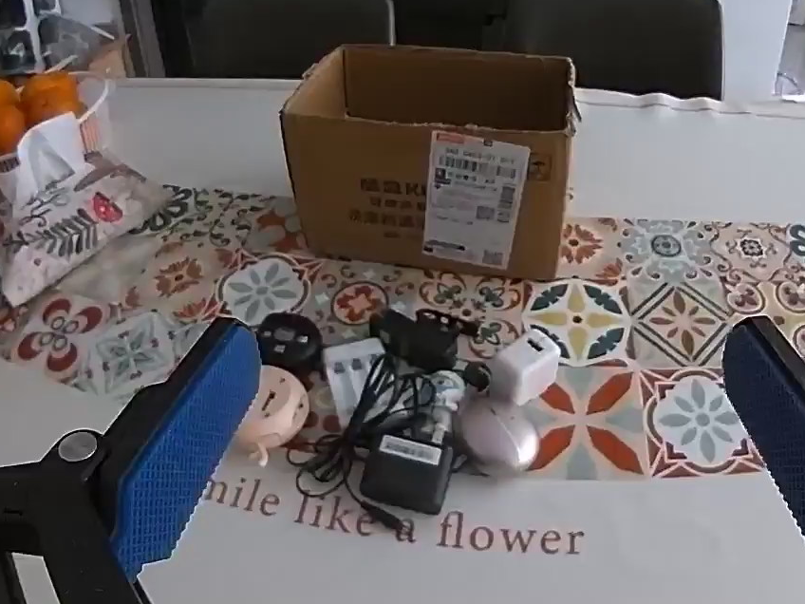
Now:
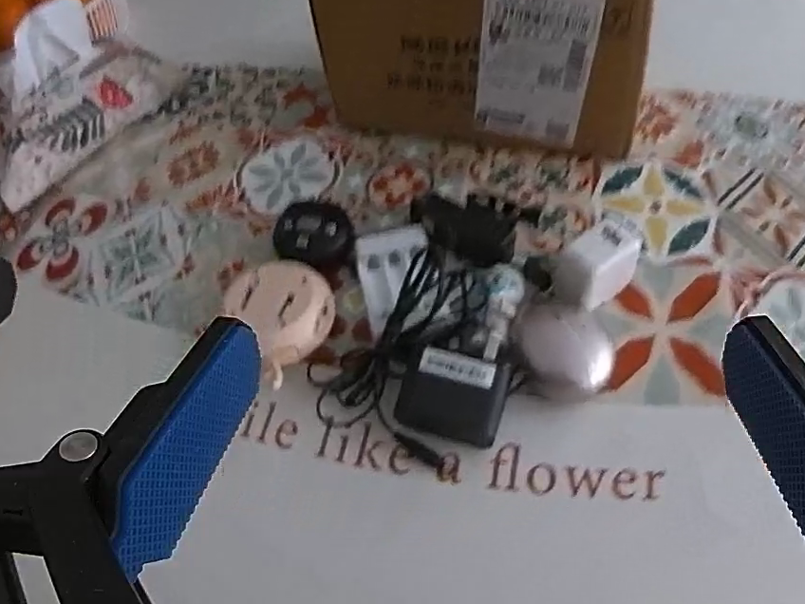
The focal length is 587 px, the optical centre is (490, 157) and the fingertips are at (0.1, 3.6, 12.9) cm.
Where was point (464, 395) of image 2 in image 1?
[417, 470]
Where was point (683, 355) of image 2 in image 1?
[599, 440]
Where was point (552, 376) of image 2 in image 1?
[488, 458]
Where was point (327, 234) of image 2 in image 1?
[300, 343]
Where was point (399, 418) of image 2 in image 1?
[363, 491]
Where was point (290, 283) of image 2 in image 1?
[271, 382]
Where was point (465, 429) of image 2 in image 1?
[418, 499]
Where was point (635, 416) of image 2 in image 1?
[559, 488]
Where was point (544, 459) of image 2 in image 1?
[483, 523]
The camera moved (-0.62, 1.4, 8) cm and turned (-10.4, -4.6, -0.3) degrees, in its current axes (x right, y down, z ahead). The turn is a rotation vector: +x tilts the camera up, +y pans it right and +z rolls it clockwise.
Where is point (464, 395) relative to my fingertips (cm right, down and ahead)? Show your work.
Match in image 1: (417, 470)
Lens distortion: too large to triangulate
Depth by eye ≈ 27.5 cm
Right of the camera ≈ -1.3 cm
Down from the camera ≈ 11.9 cm
From the fingertips = (right, down, depth) - fingertips = (-1.3, 11.9, 27.5) - (0.1, 3.6, 12.9) = (-1.4, 8.3, 14.6) cm
Would closing now pinch that exact spot? no
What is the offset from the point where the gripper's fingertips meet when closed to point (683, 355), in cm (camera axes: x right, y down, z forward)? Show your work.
Match in image 1: (599, 440)
Lens distortion: too large to triangulate
Depth by eye ≈ 31.4 cm
Right of the camera ≈ 11.2 cm
Down from the camera ≈ 11.5 cm
From the fingertips = (right, down, depth) - fingertips = (11.2, 11.5, 31.4) - (0.1, 3.6, 12.9) = (11.1, 7.9, 18.5) cm
Would closing now pinch that exact spot? no
